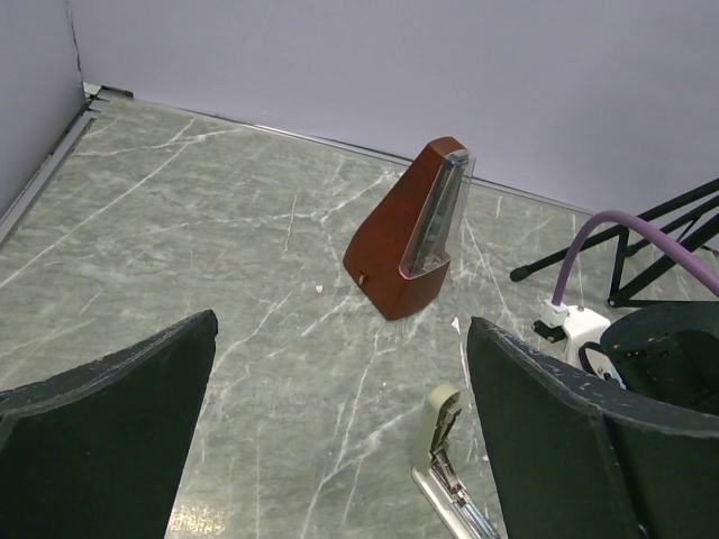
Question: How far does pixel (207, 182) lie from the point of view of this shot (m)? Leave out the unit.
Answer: 0.578

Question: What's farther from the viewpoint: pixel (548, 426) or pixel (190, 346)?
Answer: pixel (190, 346)

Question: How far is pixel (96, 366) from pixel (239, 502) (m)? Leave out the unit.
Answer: 0.321

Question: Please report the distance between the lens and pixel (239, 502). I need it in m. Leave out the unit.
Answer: 0.364

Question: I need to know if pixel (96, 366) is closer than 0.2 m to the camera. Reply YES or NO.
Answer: YES

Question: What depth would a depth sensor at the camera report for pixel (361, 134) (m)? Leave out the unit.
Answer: 0.714

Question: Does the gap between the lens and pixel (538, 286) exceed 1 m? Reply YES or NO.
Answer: NO

